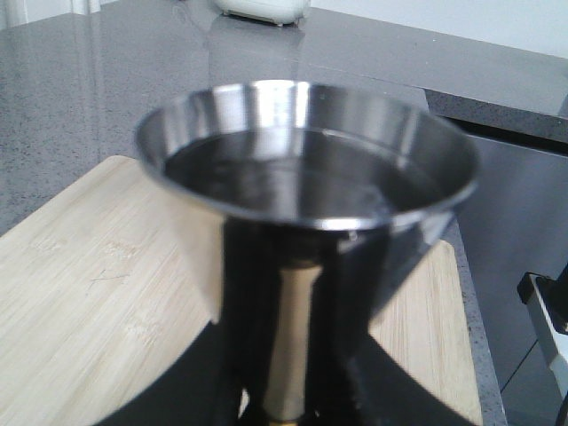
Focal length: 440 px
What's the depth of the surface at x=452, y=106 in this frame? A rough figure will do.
30 inches.

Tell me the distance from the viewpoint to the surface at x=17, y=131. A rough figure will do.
16 inches.

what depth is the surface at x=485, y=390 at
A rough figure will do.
9 inches.

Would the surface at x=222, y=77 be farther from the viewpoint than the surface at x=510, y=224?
No.

